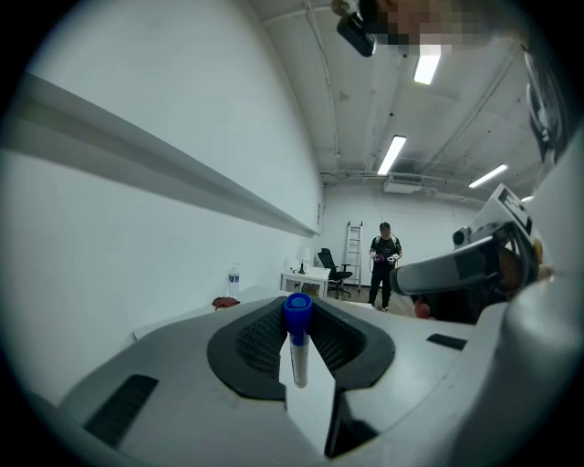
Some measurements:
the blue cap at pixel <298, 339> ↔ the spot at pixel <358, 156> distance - 3554 mm
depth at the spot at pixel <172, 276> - 476 mm
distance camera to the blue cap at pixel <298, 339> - 99 mm
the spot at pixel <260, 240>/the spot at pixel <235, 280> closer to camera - the spot at pixel <235, 280>
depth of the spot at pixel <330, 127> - 1868 mm
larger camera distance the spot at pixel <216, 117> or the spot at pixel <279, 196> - the spot at pixel <279, 196>
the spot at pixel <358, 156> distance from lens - 2764 mm
